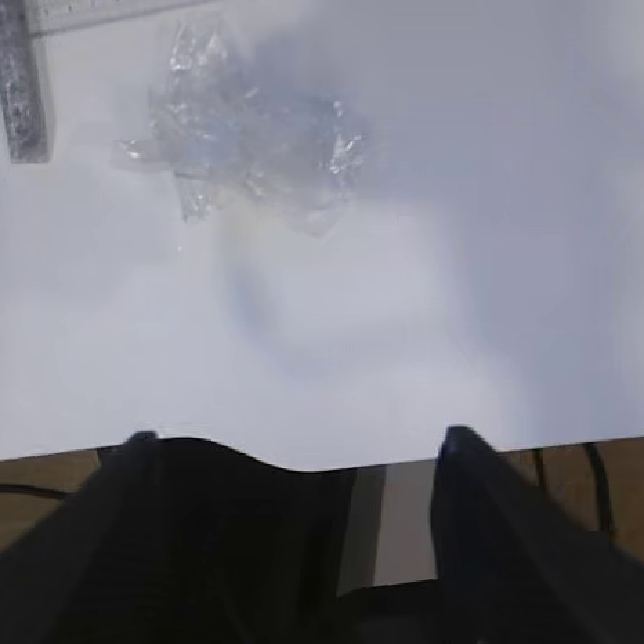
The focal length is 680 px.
lateral/vertical alignment correction for the silver glitter glue tube near x=15, y=120 left by 0.113 metres; up by 0.025 metres
How far forward along the gripper's axis does the silver glitter glue tube near x=15, y=120 sit relative to the gripper's fingertips? 0.196 metres
